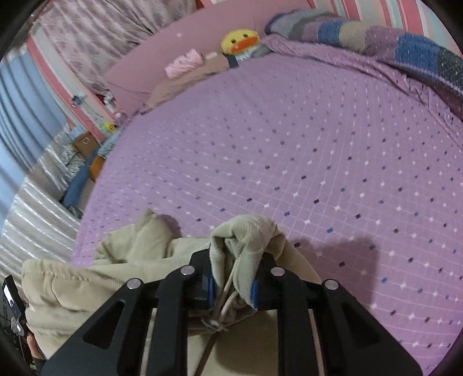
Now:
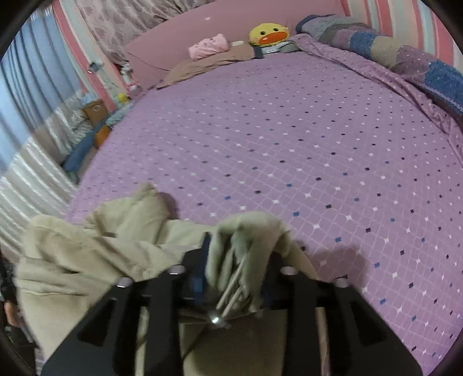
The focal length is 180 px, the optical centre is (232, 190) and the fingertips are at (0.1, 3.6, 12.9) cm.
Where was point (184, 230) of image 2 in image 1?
[187, 245]
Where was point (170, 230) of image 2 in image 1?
[175, 248]
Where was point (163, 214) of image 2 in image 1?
[167, 234]
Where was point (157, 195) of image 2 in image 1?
[158, 218]
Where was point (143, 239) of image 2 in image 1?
[152, 259]
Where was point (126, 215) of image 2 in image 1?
[133, 240]
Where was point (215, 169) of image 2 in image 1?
[208, 184]
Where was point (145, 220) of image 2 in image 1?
[151, 242]
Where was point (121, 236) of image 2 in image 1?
[131, 260]
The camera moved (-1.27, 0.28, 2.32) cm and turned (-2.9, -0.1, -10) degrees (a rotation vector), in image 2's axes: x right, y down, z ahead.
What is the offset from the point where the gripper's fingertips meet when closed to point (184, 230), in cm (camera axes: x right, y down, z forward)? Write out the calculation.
Match in image 1: (187, 245)
Lens distortion: small
With the camera's turn undone = (187, 245) rotated by (2.9, 0.1, 10) degrees = (180, 227)
Disparity in x = 180 - 184 = -4 px, too small to triangulate
Depth ≈ 25.9 cm
Right of the camera ≈ -7.2 cm
Down from the camera ≈ 6.0 cm
From the fingertips = (right, down, depth) - fingertips = (-7.2, 6.0, 25.9) - (0.1, 3.6, 12.9) = (-7.3, 2.4, 13.0) cm
Would the fingertips close on that exact spot? no
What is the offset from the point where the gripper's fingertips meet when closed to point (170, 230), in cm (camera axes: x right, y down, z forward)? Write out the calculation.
Match in image 1: (175, 248)
Lens distortion: small
With the camera's turn undone = (175, 248) rotated by (2.9, 0.1, 10) degrees = (168, 228)
Disparity in x = 168 - 170 = -2 px, too small to triangulate
Depth ≈ 27.0 cm
Right of the camera ≈ -9.9 cm
Down from the camera ≈ 6.4 cm
From the fingertips = (right, down, depth) - fingertips = (-9.9, 6.4, 27.0) - (0.1, 3.6, 12.9) = (-10.0, 2.8, 14.1) cm
Would the fingertips close on that exact spot? no
